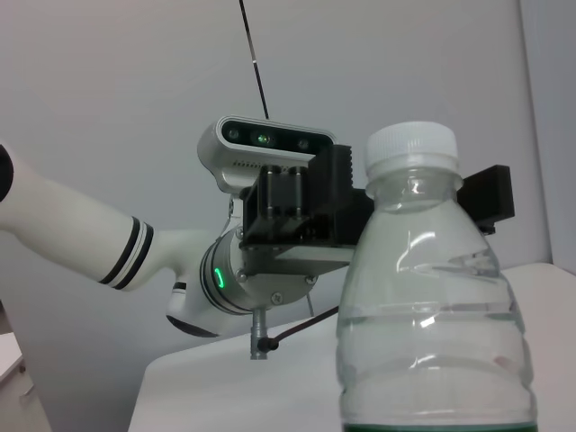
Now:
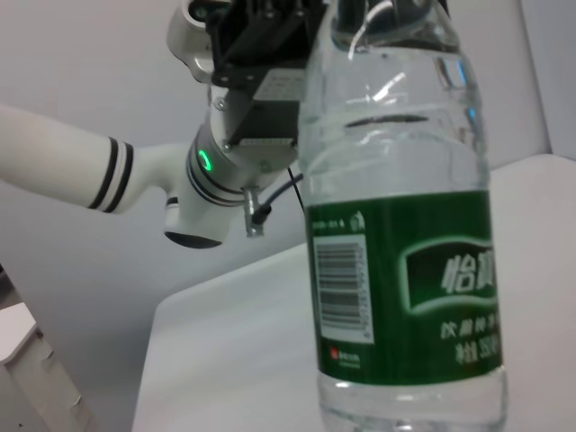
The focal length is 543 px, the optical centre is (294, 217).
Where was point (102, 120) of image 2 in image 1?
[123, 180]
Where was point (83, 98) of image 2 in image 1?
[109, 158]
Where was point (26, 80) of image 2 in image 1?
[57, 135]
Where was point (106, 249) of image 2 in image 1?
[106, 304]
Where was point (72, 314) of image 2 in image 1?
[62, 364]
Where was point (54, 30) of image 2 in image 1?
[92, 92]
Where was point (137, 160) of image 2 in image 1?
[155, 242]
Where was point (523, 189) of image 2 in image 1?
[522, 298]
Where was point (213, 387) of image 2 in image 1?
out of view
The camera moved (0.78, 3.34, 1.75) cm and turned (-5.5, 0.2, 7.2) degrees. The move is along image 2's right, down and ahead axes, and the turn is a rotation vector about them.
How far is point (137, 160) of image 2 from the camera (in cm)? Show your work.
Same point in image 1: (155, 242)
Lens distortion: small
With the camera's turn undone = (155, 242) rotated by (5.5, -0.2, -7.2) degrees = (154, 207)
Shift in y = 207 - 160 = 47 px
Pixels from centre = 207 - 217 = -10 px
Depth = (focal length * move down - pixels from centre * move ahead) / shift = (543 * 3.34 - (-10) * 1.75) / 47 = (1813.62 - (-17.5)) / 47 = 1831.12 / 47 = 39.0 cm
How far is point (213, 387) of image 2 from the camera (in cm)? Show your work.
Same point in image 1: out of view, so can't triangulate
Depth by eye ~ 52.5 cm
